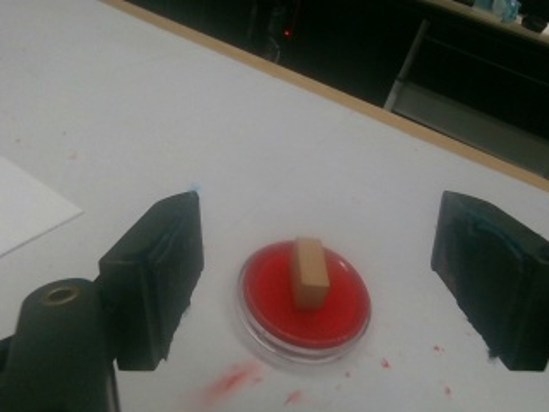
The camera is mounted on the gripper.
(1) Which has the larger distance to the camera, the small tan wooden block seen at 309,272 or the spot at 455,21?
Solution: The spot at 455,21, I'd say.
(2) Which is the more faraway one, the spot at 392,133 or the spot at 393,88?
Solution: The spot at 393,88 is more distant.
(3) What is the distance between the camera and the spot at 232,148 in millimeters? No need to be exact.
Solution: Maybe 345 millimetres.
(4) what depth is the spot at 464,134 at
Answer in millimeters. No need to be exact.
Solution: Roughly 1612 millimetres.
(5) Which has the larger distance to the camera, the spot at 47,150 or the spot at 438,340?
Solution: The spot at 47,150, by depth.
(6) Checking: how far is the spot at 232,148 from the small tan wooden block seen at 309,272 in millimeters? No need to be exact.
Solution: Just about 180 millimetres.
